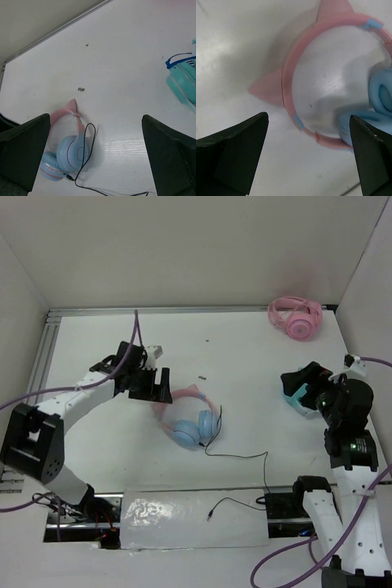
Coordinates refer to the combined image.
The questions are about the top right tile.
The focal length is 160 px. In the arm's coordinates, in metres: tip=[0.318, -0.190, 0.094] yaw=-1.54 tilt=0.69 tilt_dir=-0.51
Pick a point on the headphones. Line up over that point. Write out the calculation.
Headphones: at (285, 73)
Where the gripper would land: (288, 96)
Error right in the picture ≈ -0.001 m
Error up in the picture ≈ 0.030 m
Picture right, in the arm's axes = (cos(yaw), sin(yaw)) = (cos(-1.54), sin(-1.54)) = (0.031, -1.000)
Picture up, in the arm's axes = (-sin(yaw), cos(yaw)) = (1.000, 0.031)
Move = error right × picture right + error up × picture up = -0.001 × (0.031, -1.000) + 0.030 × (1.000, 0.031) = (0.030, 0.002) m
New position = tip + move = (0.318, -0.190) + (0.030, 0.002) = (0.348, -0.188) m
Length of the move = √(0.030² + 0.002²) = 0.030 m
Lined up already (within 0.02 m)? 0.030 ≥ 0.02, so no
